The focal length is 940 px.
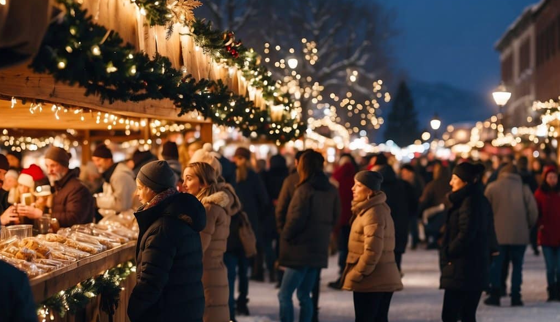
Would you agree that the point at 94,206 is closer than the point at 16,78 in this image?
No

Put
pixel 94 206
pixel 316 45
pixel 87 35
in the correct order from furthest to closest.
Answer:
pixel 316 45
pixel 94 206
pixel 87 35

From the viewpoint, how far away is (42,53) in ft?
14.4

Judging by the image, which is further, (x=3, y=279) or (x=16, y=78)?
(x=16, y=78)

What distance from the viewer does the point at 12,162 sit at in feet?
46.5

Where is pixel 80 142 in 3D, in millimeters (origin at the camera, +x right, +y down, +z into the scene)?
(-3912, -362, 18488)

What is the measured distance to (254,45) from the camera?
1809 inches

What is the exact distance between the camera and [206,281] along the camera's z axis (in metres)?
8.32

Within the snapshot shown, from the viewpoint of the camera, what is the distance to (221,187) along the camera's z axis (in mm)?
9091

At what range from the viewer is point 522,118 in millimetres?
56668

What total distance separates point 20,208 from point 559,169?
1892cm

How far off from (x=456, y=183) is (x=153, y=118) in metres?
4.31

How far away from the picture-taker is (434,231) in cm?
2109

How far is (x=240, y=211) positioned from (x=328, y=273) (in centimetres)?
680

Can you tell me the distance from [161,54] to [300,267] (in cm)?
427

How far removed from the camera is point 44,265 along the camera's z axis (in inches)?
247

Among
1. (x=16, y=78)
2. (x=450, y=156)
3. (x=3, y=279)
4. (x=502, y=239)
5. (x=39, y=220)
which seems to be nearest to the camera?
(x=3, y=279)

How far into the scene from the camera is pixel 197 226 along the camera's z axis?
20.2 ft

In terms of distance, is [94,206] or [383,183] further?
[383,183]

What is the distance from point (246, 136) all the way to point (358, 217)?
4.08m

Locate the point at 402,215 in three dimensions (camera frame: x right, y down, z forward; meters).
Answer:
(1.76, 0.79, 13.56)

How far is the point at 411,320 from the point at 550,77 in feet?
115

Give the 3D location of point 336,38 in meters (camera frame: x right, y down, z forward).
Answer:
(2.95, -6.44, 49.30)
